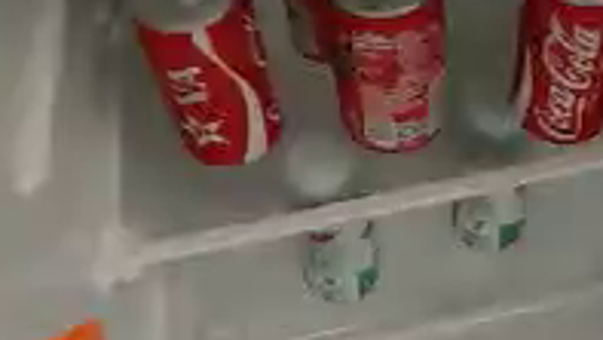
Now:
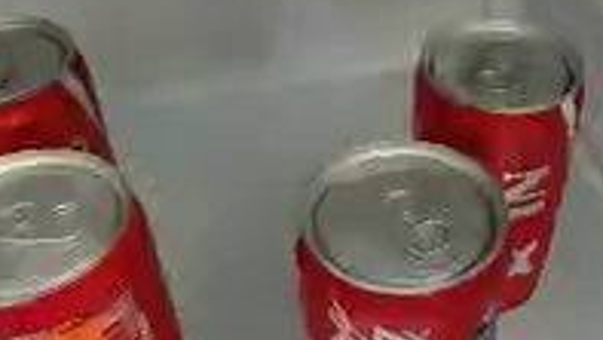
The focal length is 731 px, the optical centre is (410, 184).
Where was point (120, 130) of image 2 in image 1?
out of view
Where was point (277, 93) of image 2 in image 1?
out of view
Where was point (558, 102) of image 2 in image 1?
out of view
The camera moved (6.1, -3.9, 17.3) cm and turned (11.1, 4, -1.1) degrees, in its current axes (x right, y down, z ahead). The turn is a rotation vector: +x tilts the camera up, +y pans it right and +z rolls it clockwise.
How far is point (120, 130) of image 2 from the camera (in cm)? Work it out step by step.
In image 1: out of view, so can't triangulate
Depth by eye ≈ 38.6 cm
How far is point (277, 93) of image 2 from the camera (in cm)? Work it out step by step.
In image 1: out of view, so can't triangulate
Depth by eye ≈ 41.1 cm
